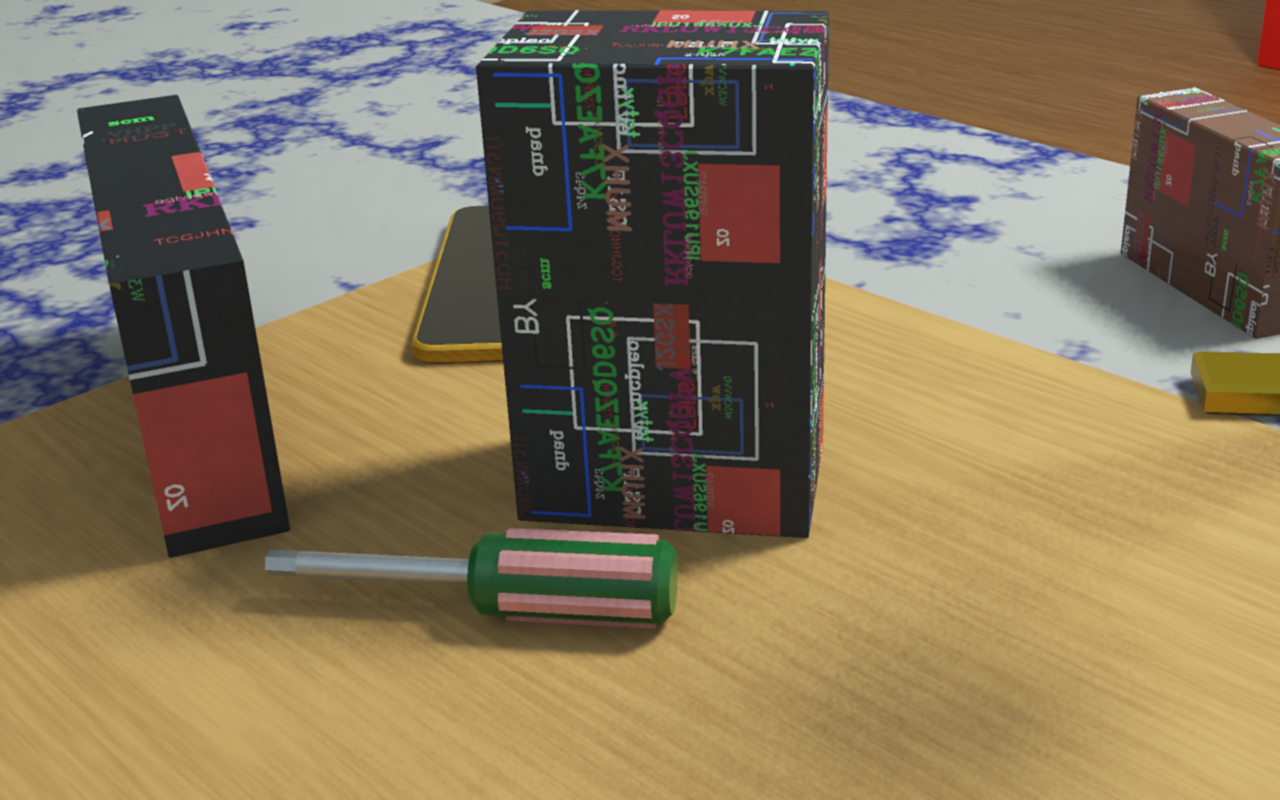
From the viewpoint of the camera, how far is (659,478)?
49.6 centimetres

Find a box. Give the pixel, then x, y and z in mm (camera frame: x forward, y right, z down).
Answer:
(184, 327), at (471, -136, -22)

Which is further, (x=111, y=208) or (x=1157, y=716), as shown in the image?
(x=111, y=208)

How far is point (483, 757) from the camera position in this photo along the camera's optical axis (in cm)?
41.2

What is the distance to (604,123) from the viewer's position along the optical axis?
0.444 meters

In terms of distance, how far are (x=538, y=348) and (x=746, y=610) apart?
10.1cm

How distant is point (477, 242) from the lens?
0.707m

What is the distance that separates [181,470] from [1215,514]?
326 millimetres

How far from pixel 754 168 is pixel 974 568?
141 mm

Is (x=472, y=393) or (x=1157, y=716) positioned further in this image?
(x=472, y=393)

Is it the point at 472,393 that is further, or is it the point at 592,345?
the point at 472,393

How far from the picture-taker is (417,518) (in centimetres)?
51.8

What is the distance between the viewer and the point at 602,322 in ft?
1.554

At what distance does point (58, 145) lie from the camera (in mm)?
884

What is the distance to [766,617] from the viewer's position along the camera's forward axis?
46.2 cm

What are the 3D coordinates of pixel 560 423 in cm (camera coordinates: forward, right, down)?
(49.3, -2.5, 0.7)

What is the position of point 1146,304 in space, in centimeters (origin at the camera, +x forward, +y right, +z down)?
(64.1, 20.6, -3.9)

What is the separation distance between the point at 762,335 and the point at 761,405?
0.024 m
